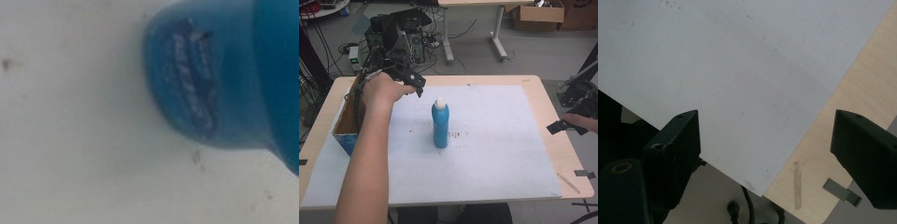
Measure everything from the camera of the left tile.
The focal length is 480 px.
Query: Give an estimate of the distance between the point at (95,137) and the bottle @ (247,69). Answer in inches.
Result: 6.2
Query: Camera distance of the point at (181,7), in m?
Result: 0.264
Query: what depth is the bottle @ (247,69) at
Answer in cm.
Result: 19.1
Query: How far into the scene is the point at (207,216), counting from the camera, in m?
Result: 0.351
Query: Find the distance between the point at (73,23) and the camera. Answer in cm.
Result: 31.5
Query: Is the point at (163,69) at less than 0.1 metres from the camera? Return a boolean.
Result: False
